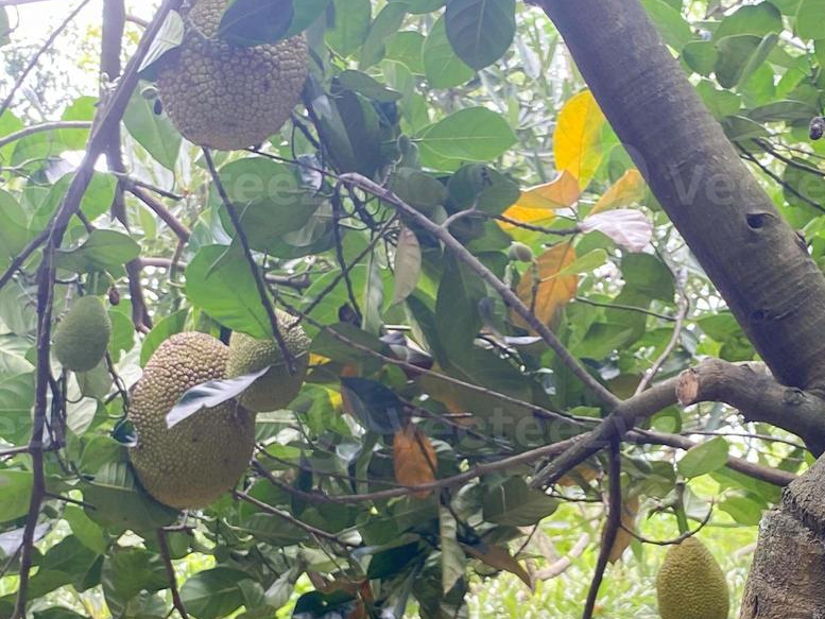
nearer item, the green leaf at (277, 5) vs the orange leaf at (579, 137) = green leaf
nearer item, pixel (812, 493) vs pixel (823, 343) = pixel (812, 493)
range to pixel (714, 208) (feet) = 5.9
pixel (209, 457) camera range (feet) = 6.3
